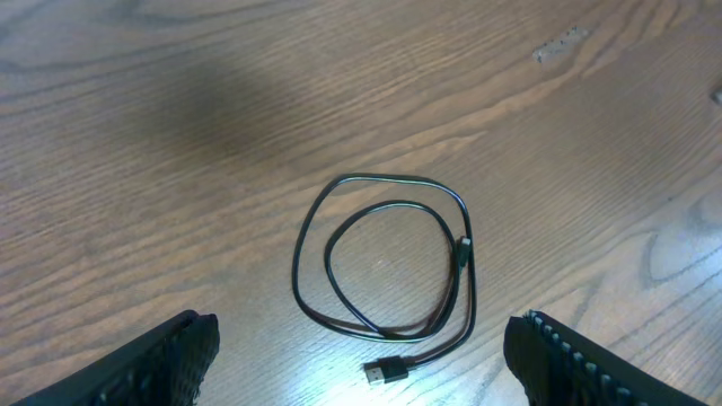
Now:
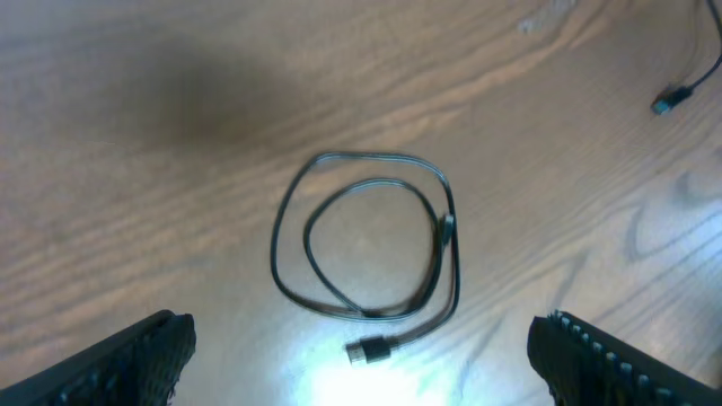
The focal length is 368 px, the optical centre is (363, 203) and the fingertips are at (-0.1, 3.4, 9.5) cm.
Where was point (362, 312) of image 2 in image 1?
[380, 332]
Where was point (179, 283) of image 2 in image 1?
[204, 298]
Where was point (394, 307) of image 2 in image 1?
[411, 327]
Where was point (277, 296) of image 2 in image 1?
[297, 313]
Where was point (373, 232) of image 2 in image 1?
[392, 253]
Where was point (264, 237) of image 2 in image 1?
[286, 255]
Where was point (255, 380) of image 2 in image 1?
[274, 398]
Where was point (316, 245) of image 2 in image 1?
[336, 264]
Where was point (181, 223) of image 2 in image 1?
[206, 240]
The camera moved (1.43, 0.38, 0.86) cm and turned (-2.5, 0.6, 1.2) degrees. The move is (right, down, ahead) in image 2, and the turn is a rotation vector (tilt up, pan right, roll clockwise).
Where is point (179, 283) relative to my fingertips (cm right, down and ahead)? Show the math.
Same point in image 1: (204, 298)
Lens distortion: small
Corrected for the turn = (204, 298) rotated by (2.5, -0.6, -1.2) degrees = (203, 285)
Parallax in x = 203 − 179 = 24 px
Pixels from centre = 203 − 363 = -160 px
Depth = (focal length × move right − pixels from centre × move ahead) / parallax = (368 × 1.43 − (-160) × 0.86) / 24 = (526.24 − (-137.6)) / 24 = 663.84 / 24 = 27.7 cm
Right of the camera ≈ -14.0 cm
Down from the camera ≈ 6.1 cm
Offset = (right, down, depth) − fingertips = (-14.0, 6.1, 27.7) − (-0.1, 3.4, 9.5) = (-13.9, 2.7, 18.2) cm
If I closed now, would that point be between the fingertips? no
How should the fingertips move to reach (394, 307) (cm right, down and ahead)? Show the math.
Same point in image 1: (411, 327)
Lens distortion: small
Corrected for the turn = (411, 327) rotated by (2.5, -0.6, -1.2) degrees = (409, 308)
Parallax in x = 409 − 394 = 15 px
Pixels from centre = 409 − 363 = 46 px
Depth = (focal length × move right − pixels from centre × move ahead) / parallax = (368 × 1.43 − 46 × 0.86) / 15 = (526.24 − 39.56) / 15 = 486.68 / 15 = 32.4 cm
Right of the camera = (x − centre x) × depth / focal length = (394 − 363) × 32.4 / 368 = 2.7 cm
Down from the camera = (y − centre y) × depth / focal length = (307 − 203) × 32.4 / 368 = 9.2 cm
Offset = (right, down, depth) − fingertips = (2.7, 9.2, 32.4) − (-0.1, 3.4, 9.5) = (2.8, 5.8, 22.9) cm
If I closed now, would that point be between the fingertips? no
